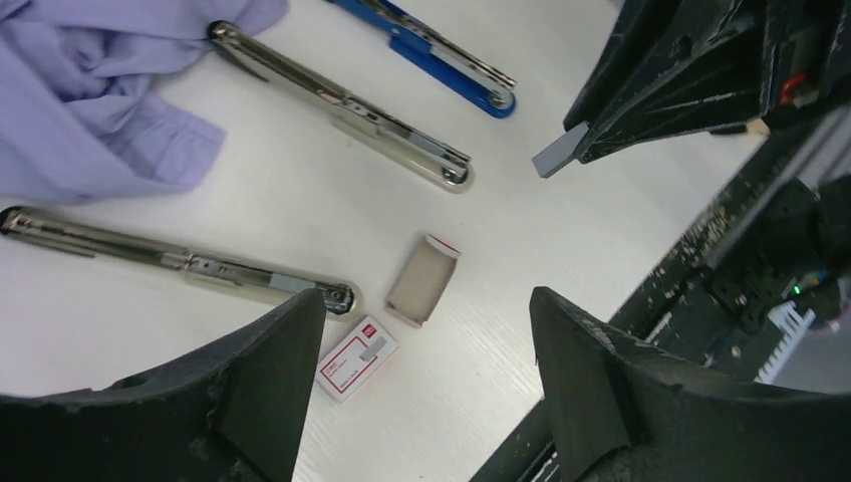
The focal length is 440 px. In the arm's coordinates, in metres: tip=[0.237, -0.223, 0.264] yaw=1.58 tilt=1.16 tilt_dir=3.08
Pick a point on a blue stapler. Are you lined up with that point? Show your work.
Blue stapler: pixel (468, 75)
Spot straight below the gripper: (383, 338)
Offset right in the image ≈ 0.080 m
Offset up in the image ≈ 0.266 m
Image right, in the arm's axes = (cos(yaw), sin(yaw)) = (cos(1.58), sin(1.58)) = (-0.009, 1.000)
Image up, in the arm's axes = (-sin(yaw), cos(yaw)) = (-1.000, -0.009)
Move = offset right × image right + offset up × image up = 0.080 × (-0.009, 1.000) + 0.266 × (-1.000, -0.009) = (-0.267, 0.078) m
Goal = tip + move = (0.237, -0.223) + (-0.267, 0.078) = (-0.030, -0.145) m
Length of the move = √((-0.267)² + 0.078²) = 0.278 m
Lined up (within 0.02 m)? 0.278 ≥ 0.02, so no
